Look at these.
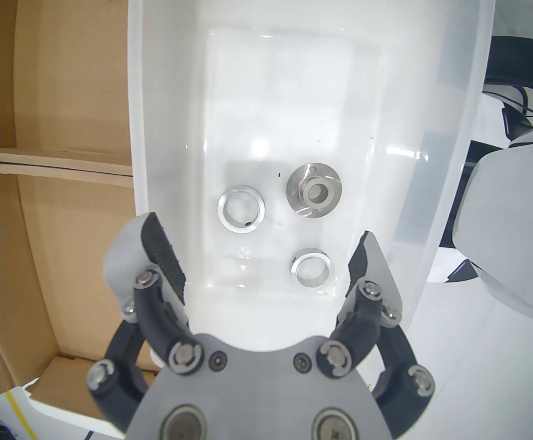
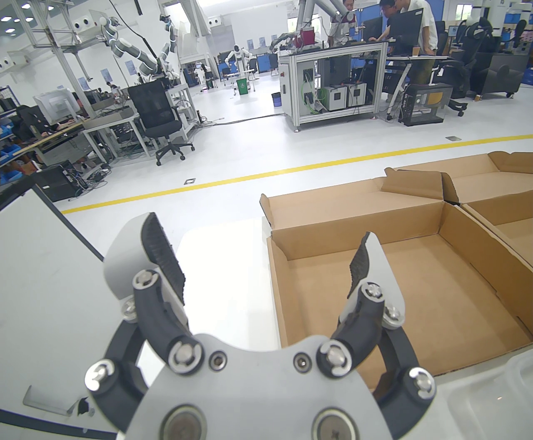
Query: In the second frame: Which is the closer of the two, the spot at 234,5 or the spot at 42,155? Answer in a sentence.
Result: Of the spot at 234,5 and the spot at 42,155, nearest the camera position is the spot at 42,155.
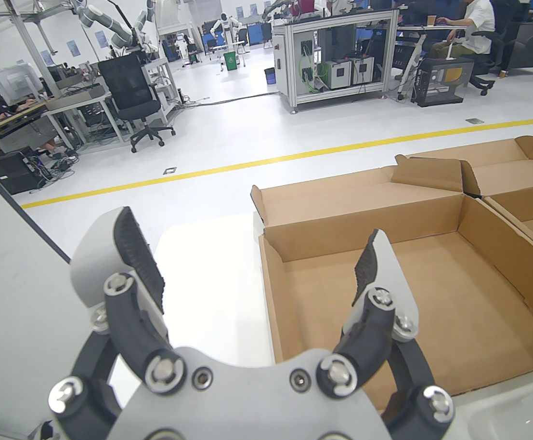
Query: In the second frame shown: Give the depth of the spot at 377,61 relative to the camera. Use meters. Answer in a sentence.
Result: The spot at 377,61 lies at roughly 2.519 m from the camera.
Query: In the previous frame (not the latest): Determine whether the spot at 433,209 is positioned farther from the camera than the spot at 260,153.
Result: no
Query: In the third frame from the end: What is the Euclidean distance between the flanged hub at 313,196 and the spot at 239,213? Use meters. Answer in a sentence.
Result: The flanged hub at 313,196 and the spot at 239,213 are 0.081 m apart.
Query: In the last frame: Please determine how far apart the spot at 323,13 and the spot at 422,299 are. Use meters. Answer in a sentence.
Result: The 3D distance between the spot at 323,13 and the spot at 422,299 comes to 3.316 m.
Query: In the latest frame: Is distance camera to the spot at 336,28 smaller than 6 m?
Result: yes
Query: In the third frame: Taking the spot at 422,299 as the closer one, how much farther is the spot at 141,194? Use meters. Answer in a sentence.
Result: Relative to the camera, the spot at 141,194 is deeper than the spot at 422,299 by 1.635 m.
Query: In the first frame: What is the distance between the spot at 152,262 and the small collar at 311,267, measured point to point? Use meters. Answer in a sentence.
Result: The small collar at 311,267 lies at a distance from the spot at 152,262 of about 0.184 m.
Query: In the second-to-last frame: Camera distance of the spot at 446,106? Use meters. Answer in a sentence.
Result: The camera is separated from the spot at 446,106 by 2.515 m.
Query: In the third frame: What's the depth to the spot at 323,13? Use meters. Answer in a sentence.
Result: The spot at 323,13 lies at roughly 2.511 m from the camera.
